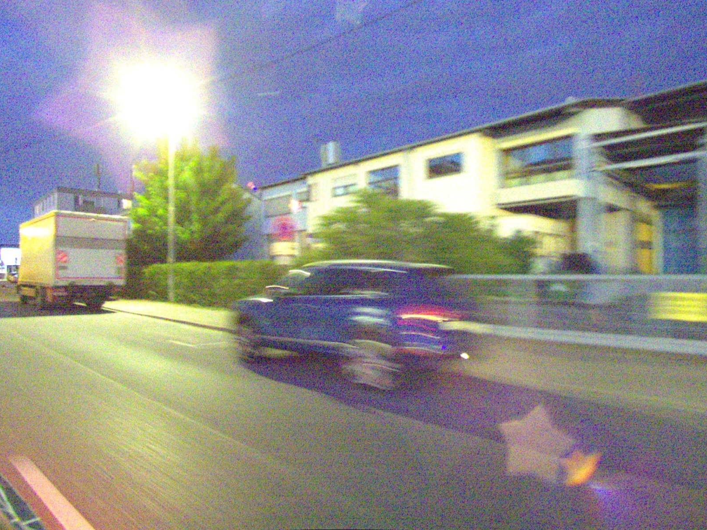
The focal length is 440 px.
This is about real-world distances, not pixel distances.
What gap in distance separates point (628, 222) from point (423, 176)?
37.8 ft

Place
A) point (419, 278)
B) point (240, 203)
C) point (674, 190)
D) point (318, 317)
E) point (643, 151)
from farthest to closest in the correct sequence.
1. point (674, 190)
2. point (240, 203)
3. point (643, 151)
4. point (318, 317)
5. point (419, 278)

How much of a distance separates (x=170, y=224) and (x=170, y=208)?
2.69 m

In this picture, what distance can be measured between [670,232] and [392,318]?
29641mm

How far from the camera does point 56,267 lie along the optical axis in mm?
16217

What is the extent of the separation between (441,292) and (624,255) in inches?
922

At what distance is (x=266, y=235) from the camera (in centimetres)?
3921

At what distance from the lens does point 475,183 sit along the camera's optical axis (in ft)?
73.3

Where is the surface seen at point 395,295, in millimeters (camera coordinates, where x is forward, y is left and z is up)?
(5768, -548, -387)

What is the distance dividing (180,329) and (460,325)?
8.90m

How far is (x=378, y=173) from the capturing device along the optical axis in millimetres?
28820

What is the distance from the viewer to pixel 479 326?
6.13 metres

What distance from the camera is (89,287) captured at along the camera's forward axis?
1883 cm

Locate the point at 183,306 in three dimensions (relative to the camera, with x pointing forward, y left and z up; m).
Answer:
(19.09, 7.44, -1.74)

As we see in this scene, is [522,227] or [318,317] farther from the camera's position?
[522,227]

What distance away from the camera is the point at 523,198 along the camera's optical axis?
21742mm

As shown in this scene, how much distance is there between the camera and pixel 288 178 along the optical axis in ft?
117

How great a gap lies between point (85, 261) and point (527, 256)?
61.3 feet

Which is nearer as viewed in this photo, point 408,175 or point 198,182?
point 198,182

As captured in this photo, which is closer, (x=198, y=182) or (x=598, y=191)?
(x=598, y=191)

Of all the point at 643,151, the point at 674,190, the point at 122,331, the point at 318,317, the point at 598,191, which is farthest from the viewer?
the point at 674,190

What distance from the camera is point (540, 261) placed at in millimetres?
21815

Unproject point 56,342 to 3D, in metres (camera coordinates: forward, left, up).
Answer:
(9.10, 6.21, -1.56)
